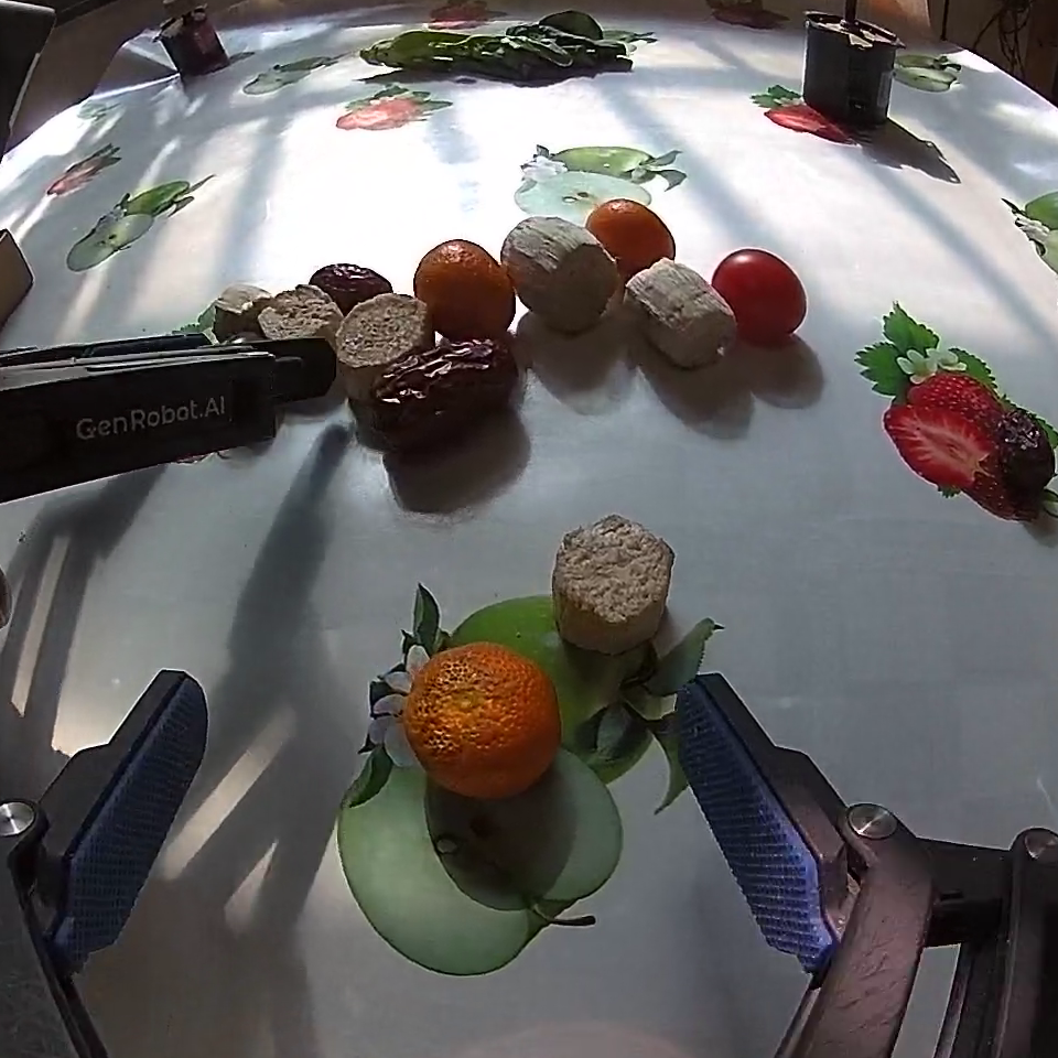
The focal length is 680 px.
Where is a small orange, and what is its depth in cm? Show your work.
Position in the image: (479, 720)
Opposite edges: (405, 737), (559, 707)
Size in pixels = sqrt((559 - 405)^2 + (737 - 707)^2) = 157 px
Actual size: about 3.0 cm
Distance from the camera = focal length * actual size / size in pixels = 680 * 3.0 / 157 = 13.0 cm
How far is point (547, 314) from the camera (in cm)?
21.4
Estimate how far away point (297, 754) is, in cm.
14.8
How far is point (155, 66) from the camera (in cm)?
61.7
